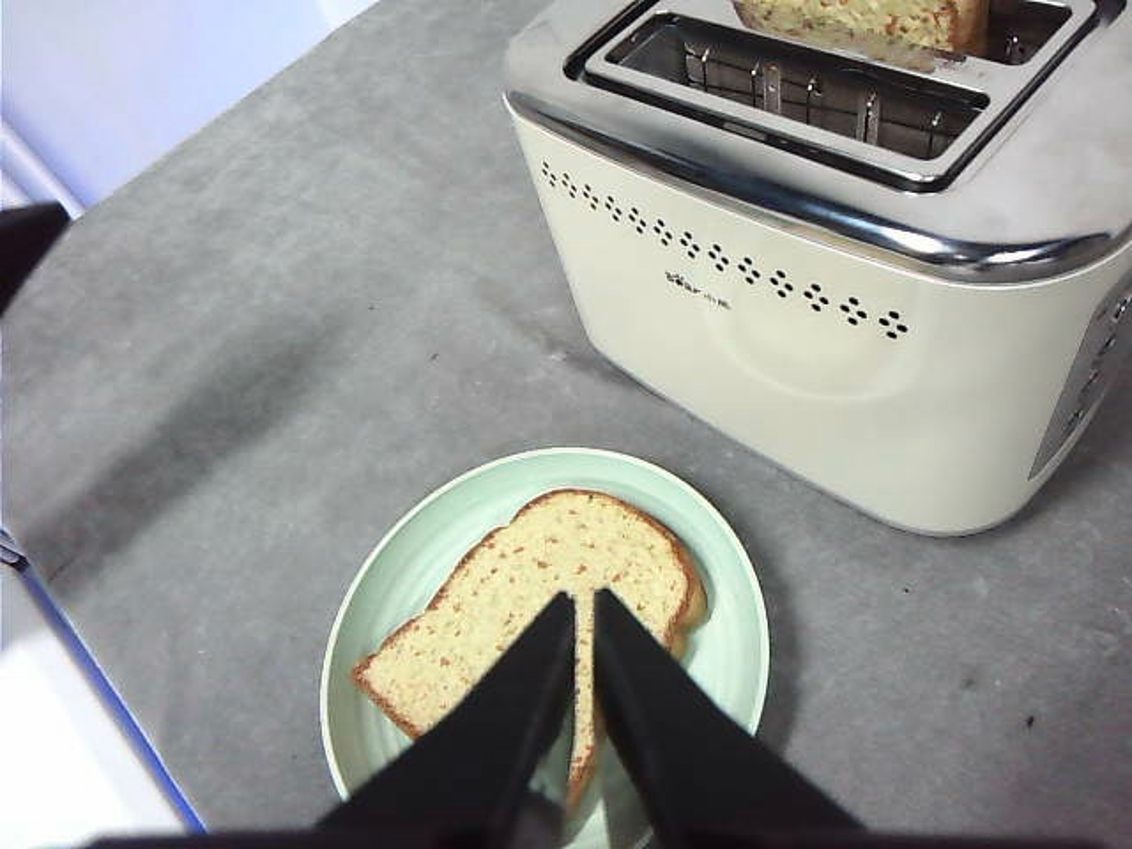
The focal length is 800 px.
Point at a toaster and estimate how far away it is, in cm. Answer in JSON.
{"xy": [858, 255], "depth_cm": 24.1}
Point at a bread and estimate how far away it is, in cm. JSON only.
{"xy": [575, 540], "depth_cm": 36.9}
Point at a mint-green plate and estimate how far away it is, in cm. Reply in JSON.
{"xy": [402, 573], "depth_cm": 39.8}
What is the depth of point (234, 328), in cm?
55.9
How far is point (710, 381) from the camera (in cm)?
36.5
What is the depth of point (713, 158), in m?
0.267
